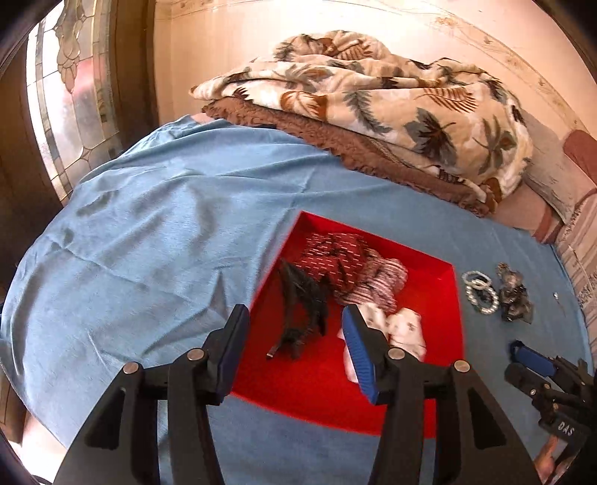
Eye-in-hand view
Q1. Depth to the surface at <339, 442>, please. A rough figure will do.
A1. 15 centimeters.

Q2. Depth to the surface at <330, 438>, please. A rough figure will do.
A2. 15 centimeters.

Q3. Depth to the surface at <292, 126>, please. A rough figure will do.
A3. 50 centimeters.

